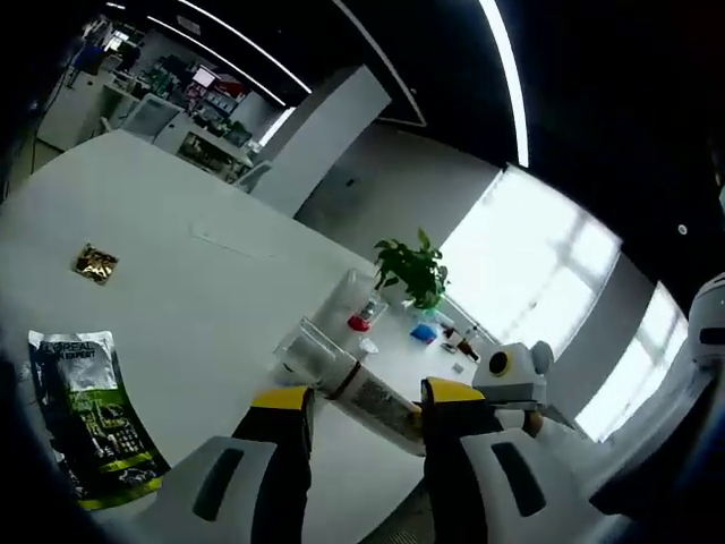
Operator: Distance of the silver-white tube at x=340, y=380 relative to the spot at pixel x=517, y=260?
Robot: around 8.6 ft
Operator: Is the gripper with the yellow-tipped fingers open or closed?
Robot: The gripper is open, with its fingers apart.
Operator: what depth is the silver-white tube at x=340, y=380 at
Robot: around 0.4 ft
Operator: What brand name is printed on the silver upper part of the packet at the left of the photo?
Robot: The printed brand name is L'OREAL.
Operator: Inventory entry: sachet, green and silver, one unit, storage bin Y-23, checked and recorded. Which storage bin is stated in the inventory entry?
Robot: Storage bin Y-23
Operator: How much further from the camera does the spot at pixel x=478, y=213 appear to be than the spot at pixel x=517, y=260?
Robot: around 1.1 ft
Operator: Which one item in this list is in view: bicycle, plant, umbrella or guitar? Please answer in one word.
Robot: Plant
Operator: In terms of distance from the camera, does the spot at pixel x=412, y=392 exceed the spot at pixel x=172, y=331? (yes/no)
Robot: yes
